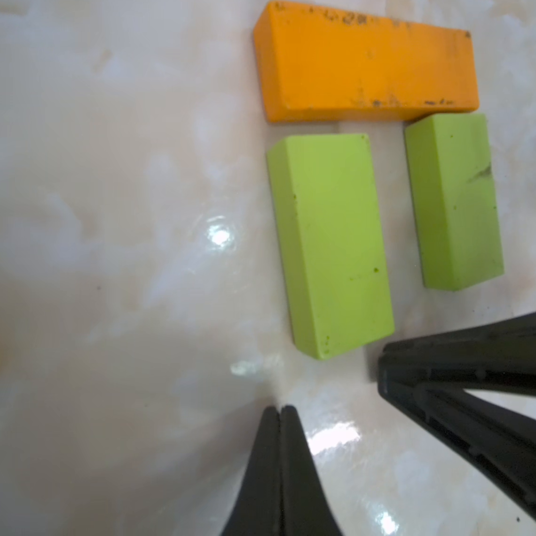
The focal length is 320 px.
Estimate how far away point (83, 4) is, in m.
0.079
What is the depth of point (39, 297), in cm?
7.4
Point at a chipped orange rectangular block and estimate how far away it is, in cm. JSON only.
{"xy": [343, 64], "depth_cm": 9.6}
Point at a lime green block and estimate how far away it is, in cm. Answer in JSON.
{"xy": [321, 166], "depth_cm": 9.1}
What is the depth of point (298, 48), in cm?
8.9
